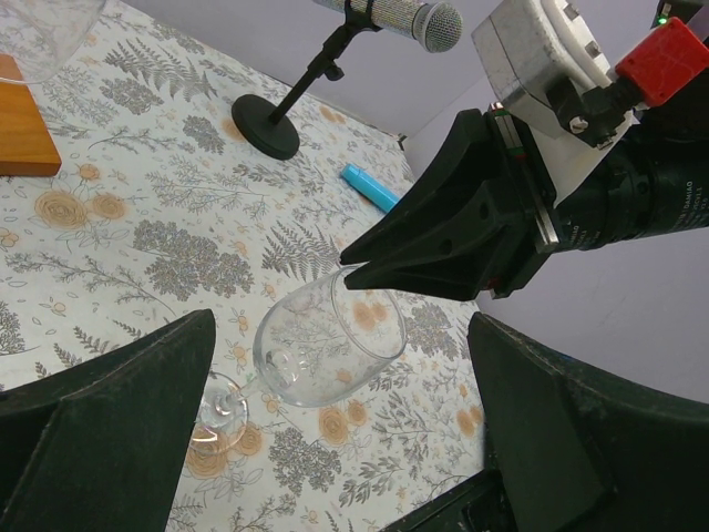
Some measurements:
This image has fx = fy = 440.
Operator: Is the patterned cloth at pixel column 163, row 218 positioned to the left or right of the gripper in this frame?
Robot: Left.
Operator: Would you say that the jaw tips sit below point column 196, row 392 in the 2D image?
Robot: No.
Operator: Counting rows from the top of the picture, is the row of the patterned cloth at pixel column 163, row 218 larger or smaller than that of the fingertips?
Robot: Smaller.
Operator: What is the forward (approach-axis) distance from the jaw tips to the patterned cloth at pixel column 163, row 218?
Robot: 0.239 m.
